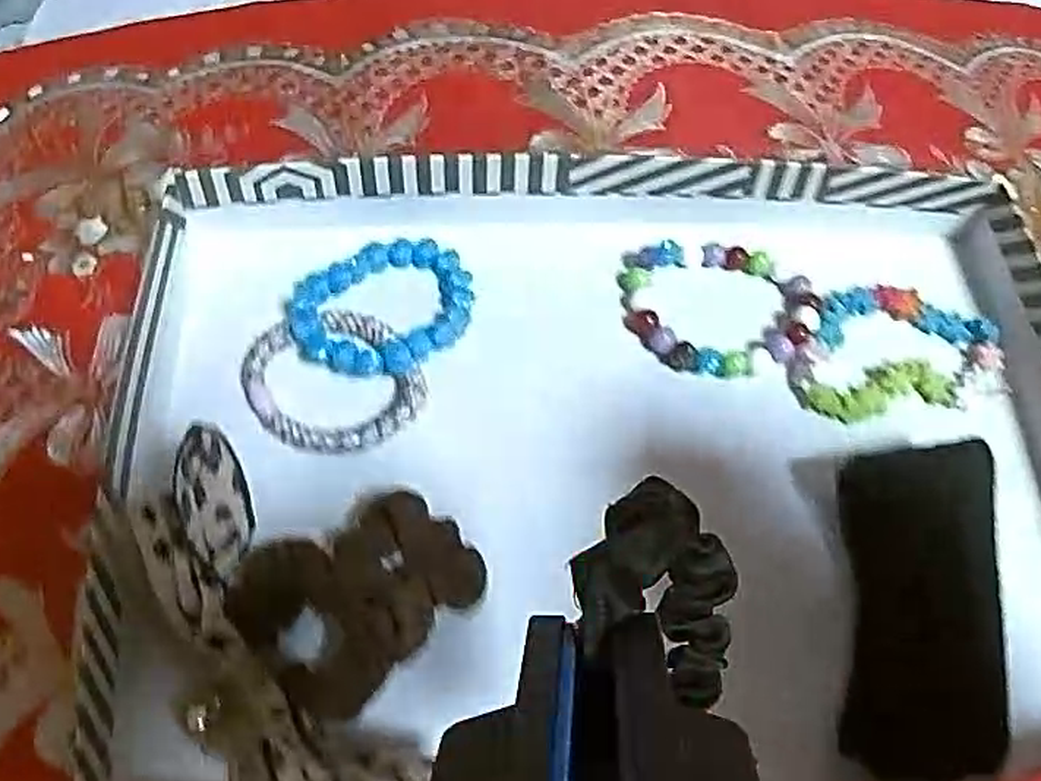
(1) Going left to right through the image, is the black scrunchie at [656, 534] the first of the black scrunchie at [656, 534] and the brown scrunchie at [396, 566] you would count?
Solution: No.
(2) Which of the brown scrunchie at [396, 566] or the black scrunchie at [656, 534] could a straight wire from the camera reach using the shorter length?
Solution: The black scrunchie.
